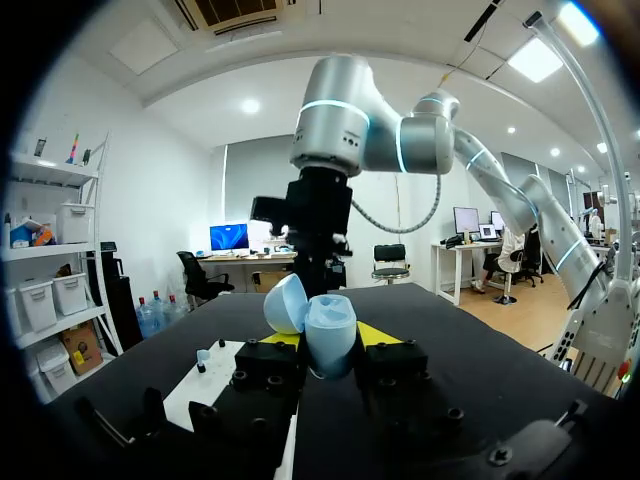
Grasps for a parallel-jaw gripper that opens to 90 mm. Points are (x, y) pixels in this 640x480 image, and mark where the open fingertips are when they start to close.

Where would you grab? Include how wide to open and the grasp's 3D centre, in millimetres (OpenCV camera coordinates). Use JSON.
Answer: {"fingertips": [[192, 367], [218, 366]], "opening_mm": 42, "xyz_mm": [-172, 169, 216]}

